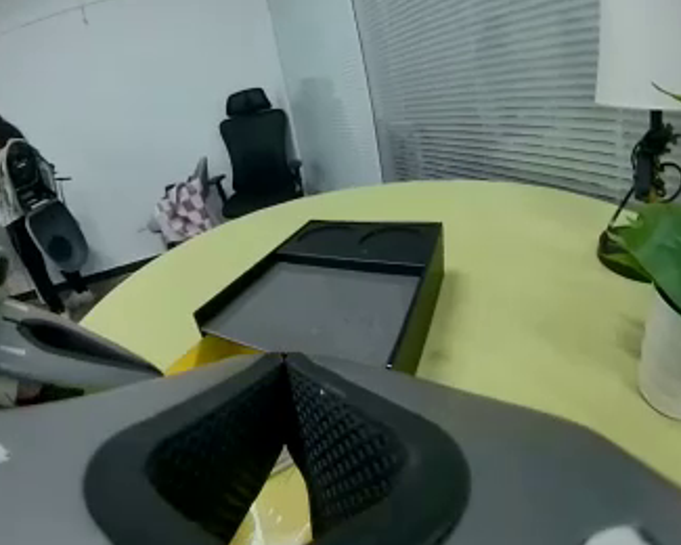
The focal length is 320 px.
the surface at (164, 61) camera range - 167.1 centimetres
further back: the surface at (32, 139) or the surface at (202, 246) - the surface at (32, 139)
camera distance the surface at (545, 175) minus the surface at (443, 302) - 28.7 centimetres
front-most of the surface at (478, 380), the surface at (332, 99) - the surface at (478, 380)
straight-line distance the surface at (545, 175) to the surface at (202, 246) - 82.1 centimetres
